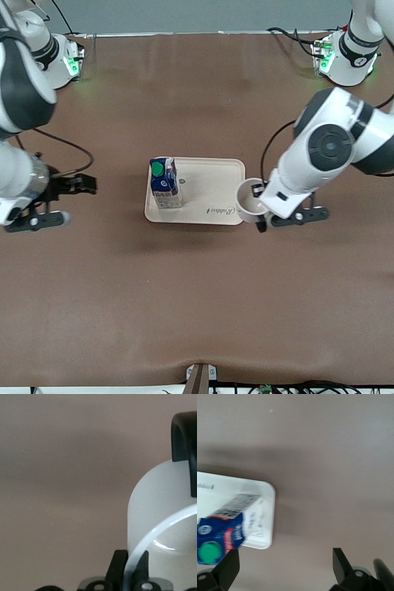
nearer item, the cup wall at pixel (x=128, y=572) vs the spot at pixel (x=127, y=490)	The cup wall at pixel (x=128, y=572)
the spot at pixel (x=155, y=579) or the spot at pixel (x=196, y=550) nearer camera	The spot at pixel (x=155, y=579)
Euclidean the spot at pixel (x=196, y=531)–the cup wall at pixel (x=128, y=572)	9 centimeters
the spot at pixel (x=191, y=422) depth from viewpoint	13 centimeters
the spot at pixel (x=195, y=550) range from camera	21 centimeters
